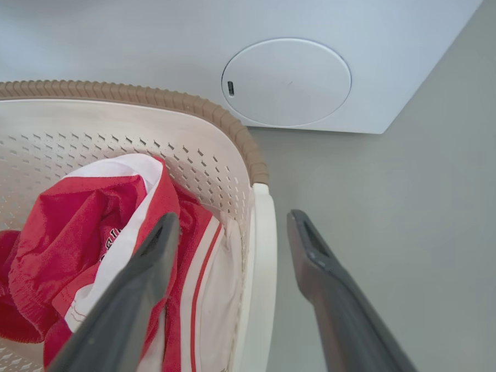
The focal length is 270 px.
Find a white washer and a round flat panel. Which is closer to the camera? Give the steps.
White washer: pixel (96, 29), depth ~ 21.2 cm
Round flat panel: pixel (286, 81), depth ~ 23.7 cm
Depths: 21.2 < 23.7
Answer: white washer
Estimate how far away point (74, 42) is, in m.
0.228
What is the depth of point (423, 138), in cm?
28.8
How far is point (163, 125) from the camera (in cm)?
19.2
